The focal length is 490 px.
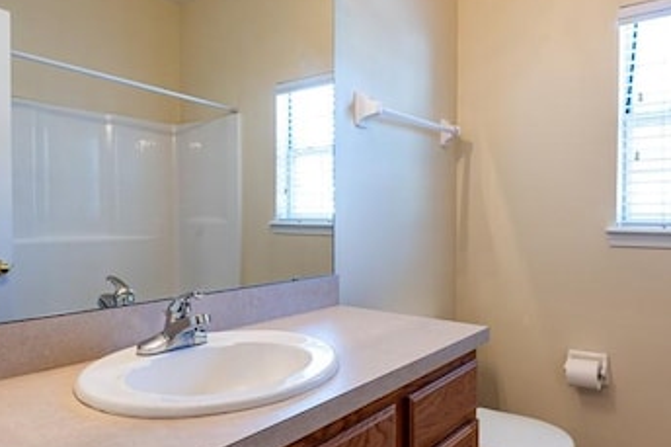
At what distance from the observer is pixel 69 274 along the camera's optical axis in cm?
110

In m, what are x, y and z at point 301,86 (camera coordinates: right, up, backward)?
(-0.10, 0.44, -1.62)

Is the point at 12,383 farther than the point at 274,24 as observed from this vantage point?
No

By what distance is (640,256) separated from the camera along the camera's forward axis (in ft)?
5.95

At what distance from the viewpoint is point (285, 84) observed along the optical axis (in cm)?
159

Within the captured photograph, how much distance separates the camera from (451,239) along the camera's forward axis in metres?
2.32

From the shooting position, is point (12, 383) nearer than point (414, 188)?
Yes

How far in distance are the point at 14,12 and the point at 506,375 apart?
2131 millimetres

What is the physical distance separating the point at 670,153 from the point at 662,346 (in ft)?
2.44

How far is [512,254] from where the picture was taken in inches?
85.0

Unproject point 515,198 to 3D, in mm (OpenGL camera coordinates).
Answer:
(820, 112, -2141)

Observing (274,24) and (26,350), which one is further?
(274,24)

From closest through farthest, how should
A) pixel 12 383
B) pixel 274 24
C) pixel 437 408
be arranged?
pixel 12 383
pixel 437 408
pixel 274 24

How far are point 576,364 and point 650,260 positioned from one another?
0.50 metres

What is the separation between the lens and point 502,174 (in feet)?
7.19

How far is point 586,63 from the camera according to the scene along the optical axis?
1936 mm

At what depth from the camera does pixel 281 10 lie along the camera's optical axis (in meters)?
1.56

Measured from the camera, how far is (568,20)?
1.98m

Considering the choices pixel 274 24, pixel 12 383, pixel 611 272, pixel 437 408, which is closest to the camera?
pixel 12 383

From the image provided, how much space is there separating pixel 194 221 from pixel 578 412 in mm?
1726

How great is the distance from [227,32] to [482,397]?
6.21 feet

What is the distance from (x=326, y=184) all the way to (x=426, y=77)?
82 cm

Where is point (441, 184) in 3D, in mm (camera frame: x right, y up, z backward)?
(507, 180, -2256)
